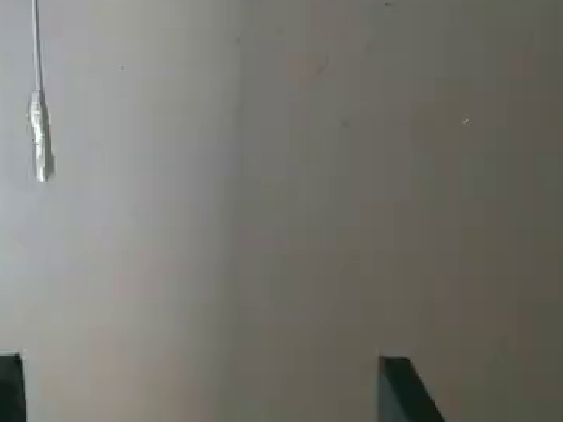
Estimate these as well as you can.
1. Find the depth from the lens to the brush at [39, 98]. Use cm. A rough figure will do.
about 57 cm
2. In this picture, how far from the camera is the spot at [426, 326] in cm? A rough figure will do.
about 63 cm
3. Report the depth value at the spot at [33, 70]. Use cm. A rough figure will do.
about 56 cm
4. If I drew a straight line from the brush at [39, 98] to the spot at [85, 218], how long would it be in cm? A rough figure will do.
about 13 cm
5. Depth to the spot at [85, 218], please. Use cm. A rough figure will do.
about 61 cm
